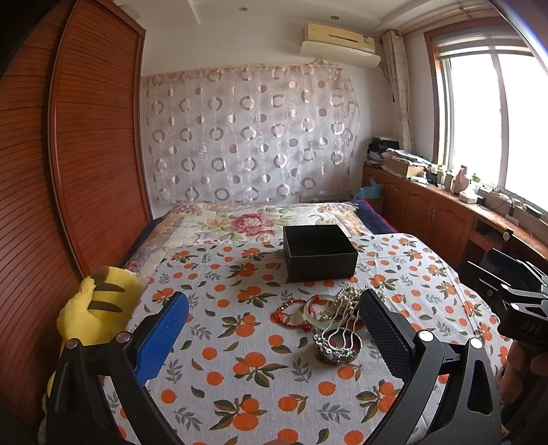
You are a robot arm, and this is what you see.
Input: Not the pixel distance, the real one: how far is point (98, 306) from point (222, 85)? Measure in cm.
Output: 210.1 centimeters
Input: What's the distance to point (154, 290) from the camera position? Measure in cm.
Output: 34.7 centimeters
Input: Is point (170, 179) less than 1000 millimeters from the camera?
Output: No
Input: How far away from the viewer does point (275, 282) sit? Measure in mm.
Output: 379 millimeters
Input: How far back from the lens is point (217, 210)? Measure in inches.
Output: 56.4 inches
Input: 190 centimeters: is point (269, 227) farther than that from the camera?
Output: No
